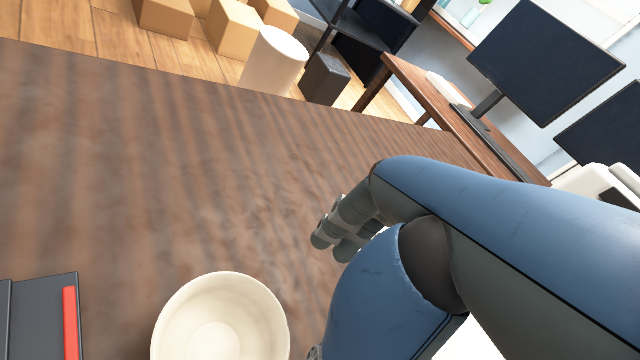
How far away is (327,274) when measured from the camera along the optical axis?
0.45m

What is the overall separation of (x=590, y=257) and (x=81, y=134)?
49.3cm

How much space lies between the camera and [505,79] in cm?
181.0

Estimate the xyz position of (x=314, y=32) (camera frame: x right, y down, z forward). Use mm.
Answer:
(-71, -1905, 3793)

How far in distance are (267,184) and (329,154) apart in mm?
214

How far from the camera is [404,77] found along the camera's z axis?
172.7cm

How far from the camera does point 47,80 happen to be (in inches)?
15.96

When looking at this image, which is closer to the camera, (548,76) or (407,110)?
(548,76)

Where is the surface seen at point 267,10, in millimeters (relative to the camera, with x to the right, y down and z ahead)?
(-405, -1307, 2264)

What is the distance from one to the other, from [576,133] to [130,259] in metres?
2.04

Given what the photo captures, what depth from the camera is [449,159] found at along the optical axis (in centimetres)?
111.0

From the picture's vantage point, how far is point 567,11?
252.2 centimetres

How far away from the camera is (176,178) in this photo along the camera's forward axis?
1.366 feet

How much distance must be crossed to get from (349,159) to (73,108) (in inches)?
20.23

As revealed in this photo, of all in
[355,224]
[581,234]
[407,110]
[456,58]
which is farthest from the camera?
[407,110]

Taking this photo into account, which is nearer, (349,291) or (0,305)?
(349,291)

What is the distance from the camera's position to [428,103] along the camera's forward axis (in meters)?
1.62

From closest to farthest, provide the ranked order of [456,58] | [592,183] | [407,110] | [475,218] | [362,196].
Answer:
[475,218] < [362,196] < [592,183] < [456,58] < [407,110]

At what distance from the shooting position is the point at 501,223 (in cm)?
8.6

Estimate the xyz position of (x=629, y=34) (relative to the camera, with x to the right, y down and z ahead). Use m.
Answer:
(2.410, -1.133, 2.286)

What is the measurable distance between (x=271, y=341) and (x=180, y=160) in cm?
28.5

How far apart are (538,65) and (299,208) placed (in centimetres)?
188.4

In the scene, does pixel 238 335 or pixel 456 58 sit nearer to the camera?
pixel 238 335
